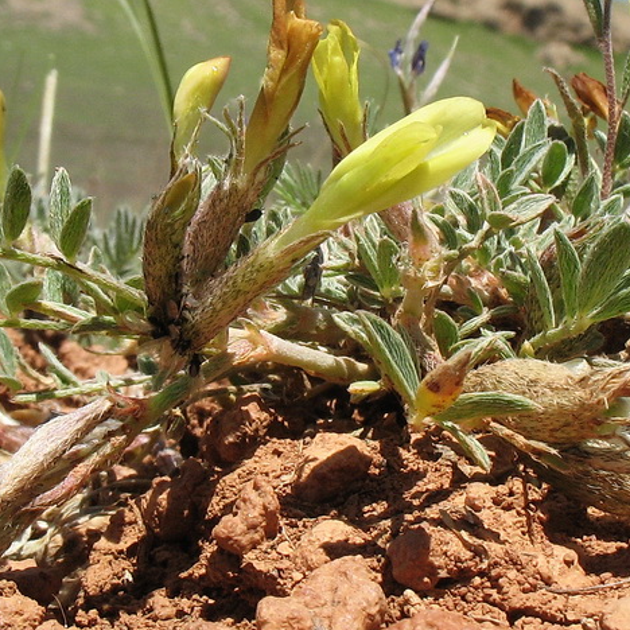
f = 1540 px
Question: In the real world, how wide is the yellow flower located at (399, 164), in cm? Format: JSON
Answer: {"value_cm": 0.7}

